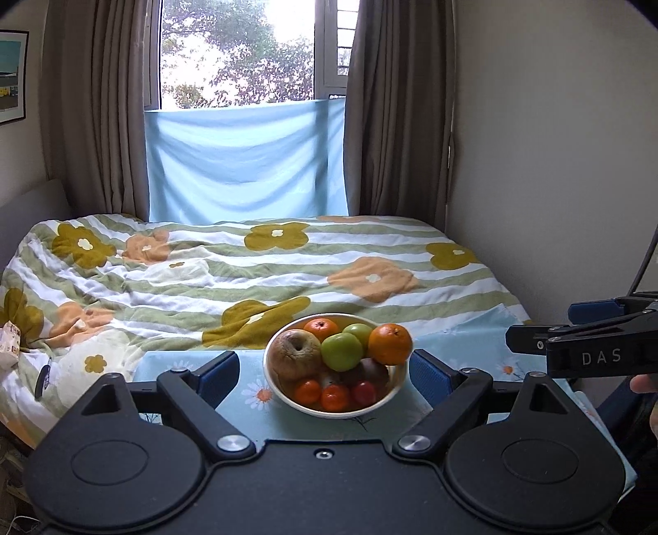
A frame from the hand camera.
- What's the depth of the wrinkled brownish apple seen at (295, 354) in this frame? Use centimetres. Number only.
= 38.5
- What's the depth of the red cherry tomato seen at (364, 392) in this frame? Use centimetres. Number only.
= 36.2
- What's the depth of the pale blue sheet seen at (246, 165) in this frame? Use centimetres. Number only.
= 153.5
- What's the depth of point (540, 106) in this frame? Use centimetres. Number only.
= 75.3
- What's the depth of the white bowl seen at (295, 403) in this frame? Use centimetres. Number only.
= 35.1
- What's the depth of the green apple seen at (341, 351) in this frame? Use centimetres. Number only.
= 38.3
